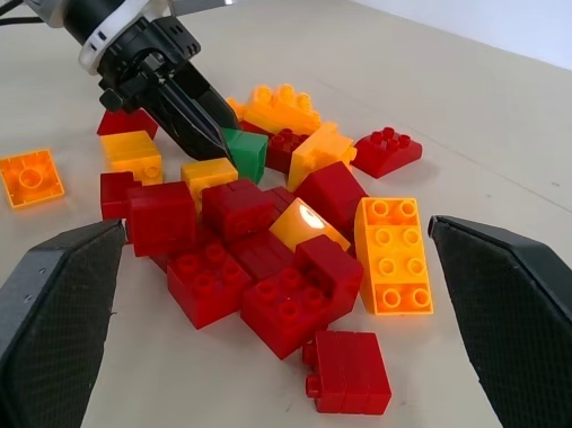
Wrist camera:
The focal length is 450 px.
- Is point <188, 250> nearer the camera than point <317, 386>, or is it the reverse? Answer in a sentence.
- Between point <188, 250> and point <317, 386>, the one more in the foreground is point <317, 386>.
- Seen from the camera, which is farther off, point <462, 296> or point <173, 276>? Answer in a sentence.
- In terms of distance to the camera, between point <462, 296> and point <173, 276> the larger belongs to point <173, 276>.
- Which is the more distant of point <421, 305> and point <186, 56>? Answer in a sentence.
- Looking at point <421, 305> and point <186, 56>, the one further back is point <186, 56>.
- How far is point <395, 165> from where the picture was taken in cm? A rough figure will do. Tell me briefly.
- Point <395, 165> sits 35 cm from the camera.
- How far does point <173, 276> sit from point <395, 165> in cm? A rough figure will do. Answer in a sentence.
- Taking depth into account, point <395, 165> and point <173, 276> are 21 cm apart.
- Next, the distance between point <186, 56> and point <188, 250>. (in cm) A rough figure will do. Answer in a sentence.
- Point <188, 250> lies at a distance from point <186, 56> of about 12 cm.
